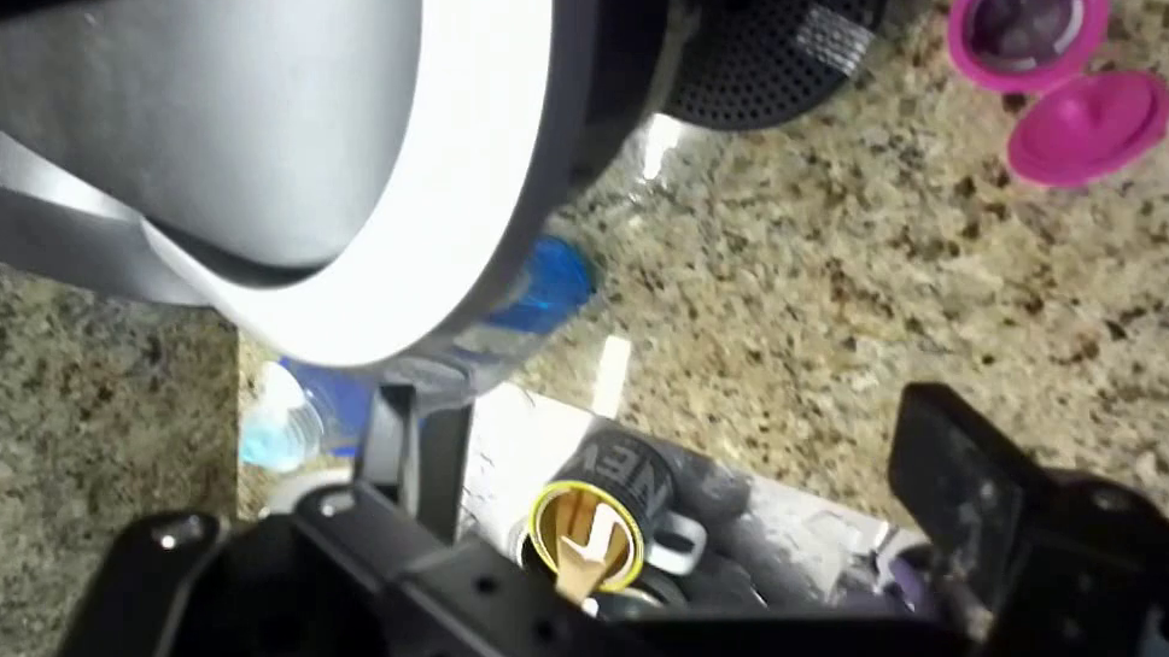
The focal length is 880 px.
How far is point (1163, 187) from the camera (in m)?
0.37
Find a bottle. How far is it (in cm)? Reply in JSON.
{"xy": [304, 420], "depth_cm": 33.4}
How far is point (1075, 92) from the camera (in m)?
0.32
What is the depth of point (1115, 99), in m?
0.31
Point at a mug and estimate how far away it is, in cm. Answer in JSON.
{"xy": [615, 480], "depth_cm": 67.2}
